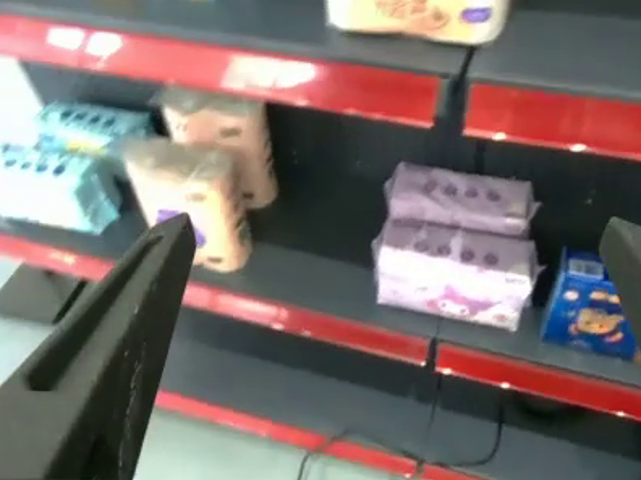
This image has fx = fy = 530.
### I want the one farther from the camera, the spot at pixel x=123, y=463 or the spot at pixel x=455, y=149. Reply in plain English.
I think the spot at pixel x=455, y=149.

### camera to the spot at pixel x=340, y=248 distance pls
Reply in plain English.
Close to 34.0 inches.

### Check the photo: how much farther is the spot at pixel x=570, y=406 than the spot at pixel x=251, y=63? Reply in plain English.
That's about 20.5 inches.

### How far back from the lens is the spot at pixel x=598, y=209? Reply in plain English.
Roughly 30.9 inches from the viewpoint.

